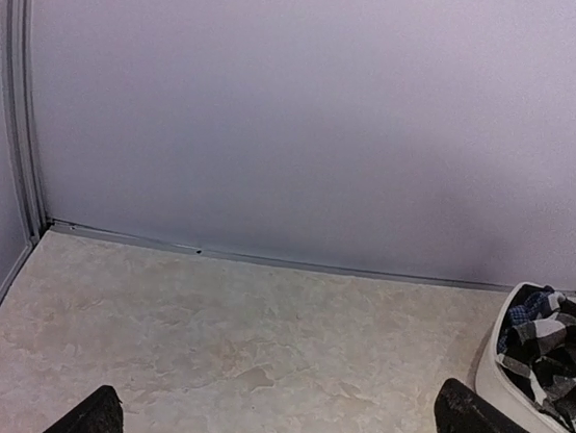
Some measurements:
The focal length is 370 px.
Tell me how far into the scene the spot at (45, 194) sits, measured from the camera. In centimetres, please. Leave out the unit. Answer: 48.8
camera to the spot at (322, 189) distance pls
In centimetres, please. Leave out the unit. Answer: 51.3
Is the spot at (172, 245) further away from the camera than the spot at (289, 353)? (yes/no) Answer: yes
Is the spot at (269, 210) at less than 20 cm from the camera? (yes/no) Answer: no
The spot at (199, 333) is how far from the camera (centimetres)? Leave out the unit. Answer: 41.4
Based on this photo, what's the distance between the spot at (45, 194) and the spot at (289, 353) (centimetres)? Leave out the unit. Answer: 43.7
